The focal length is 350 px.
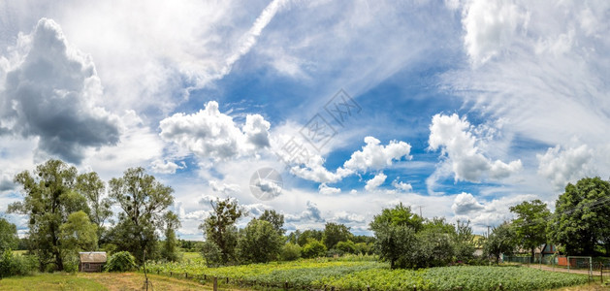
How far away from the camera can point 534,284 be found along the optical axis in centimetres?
2159

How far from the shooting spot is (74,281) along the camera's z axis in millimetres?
26594

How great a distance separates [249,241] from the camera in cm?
4866

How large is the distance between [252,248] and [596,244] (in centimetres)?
3876

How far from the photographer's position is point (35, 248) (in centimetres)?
3638

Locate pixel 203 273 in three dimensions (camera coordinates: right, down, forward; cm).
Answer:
(-960, 1203, 3319)

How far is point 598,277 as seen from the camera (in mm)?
25203

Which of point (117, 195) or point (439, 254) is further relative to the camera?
point (117, 195)

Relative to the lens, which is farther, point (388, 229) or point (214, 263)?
point (214, 263)

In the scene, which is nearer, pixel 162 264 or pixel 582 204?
pixel 582 204

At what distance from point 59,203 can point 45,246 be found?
4.55 metres

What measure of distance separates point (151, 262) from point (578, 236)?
47.8 m

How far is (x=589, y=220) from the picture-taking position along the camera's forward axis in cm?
3416

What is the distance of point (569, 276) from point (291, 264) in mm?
29682

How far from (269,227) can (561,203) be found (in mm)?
35568

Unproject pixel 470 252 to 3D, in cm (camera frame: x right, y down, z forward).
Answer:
(1793, 1159, 3806)

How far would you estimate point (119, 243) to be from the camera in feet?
144

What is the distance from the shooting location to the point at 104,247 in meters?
43.4

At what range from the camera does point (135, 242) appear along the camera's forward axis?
145ft

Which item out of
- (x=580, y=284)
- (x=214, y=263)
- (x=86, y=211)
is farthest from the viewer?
(x=214, y=263)

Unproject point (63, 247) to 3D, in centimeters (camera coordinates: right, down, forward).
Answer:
(-2474, 1048, 3606)

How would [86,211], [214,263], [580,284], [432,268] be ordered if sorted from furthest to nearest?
[214,263] > [86,211] > [432,268] > [580,284]

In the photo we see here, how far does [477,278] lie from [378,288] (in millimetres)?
6599
